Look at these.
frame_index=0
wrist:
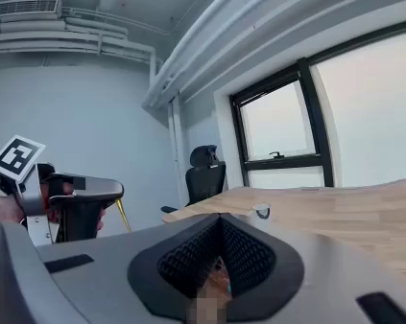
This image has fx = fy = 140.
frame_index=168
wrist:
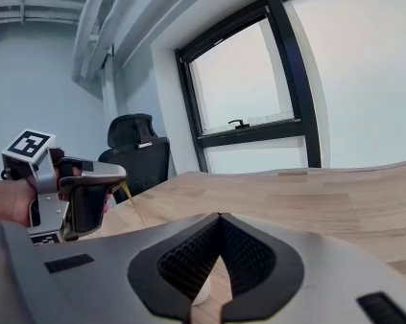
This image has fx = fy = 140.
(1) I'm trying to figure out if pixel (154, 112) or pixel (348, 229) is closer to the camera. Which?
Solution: pixel (348, 229)
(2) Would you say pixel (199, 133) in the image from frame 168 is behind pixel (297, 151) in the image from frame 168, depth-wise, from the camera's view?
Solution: yes
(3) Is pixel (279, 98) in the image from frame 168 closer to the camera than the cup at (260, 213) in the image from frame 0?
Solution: no
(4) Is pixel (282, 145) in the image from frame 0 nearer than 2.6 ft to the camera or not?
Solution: no
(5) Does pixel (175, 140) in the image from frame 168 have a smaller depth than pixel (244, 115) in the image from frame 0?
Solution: yes
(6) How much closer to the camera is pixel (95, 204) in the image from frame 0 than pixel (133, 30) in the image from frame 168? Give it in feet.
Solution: 2.4 ft
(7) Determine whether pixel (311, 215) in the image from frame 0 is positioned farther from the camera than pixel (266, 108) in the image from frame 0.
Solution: no
